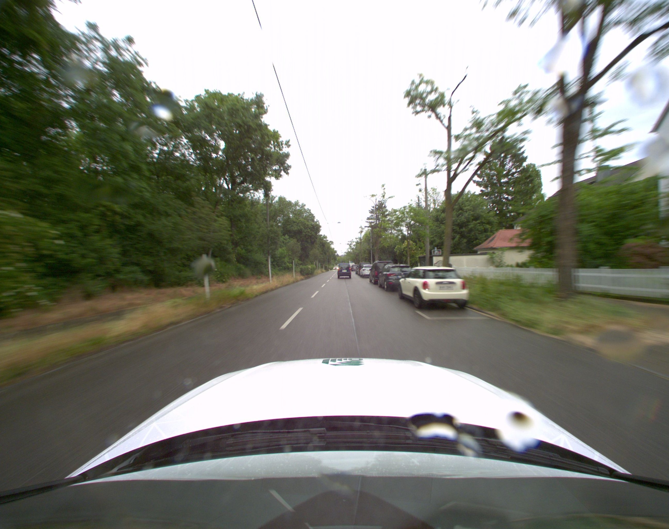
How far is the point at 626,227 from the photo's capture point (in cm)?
970

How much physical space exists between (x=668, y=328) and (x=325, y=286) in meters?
15.7

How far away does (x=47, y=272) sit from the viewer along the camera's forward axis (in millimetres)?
10423

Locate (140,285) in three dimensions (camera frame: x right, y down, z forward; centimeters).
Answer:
(-1204, 131, 1514)

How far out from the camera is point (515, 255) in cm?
2338

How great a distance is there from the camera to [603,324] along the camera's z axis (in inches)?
202

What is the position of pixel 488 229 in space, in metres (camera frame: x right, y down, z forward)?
(20.75, -4.56, 34.79)

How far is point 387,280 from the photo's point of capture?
14.0 m

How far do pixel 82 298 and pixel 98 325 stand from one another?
284 inches

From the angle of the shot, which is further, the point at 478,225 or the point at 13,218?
the point at 478,225

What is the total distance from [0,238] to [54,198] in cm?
443

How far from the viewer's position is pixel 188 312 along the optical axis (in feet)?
27.0

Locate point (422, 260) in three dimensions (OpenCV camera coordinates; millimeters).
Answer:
(9072, -293, 27302)

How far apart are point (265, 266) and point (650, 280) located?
128 ft

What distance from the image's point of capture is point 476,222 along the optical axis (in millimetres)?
33202

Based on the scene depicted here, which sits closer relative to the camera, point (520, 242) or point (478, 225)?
point (520, 242)

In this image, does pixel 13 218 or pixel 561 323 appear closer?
pixel 561 323

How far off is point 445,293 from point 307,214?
70833 millimetres

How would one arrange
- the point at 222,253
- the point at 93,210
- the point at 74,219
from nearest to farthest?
the point at 74,219
the point at 93,210
the point at 222,253

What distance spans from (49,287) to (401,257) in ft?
105

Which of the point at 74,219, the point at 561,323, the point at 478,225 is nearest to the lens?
the point at 561,323

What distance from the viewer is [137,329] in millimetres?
6320

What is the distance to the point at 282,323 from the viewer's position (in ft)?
21.7
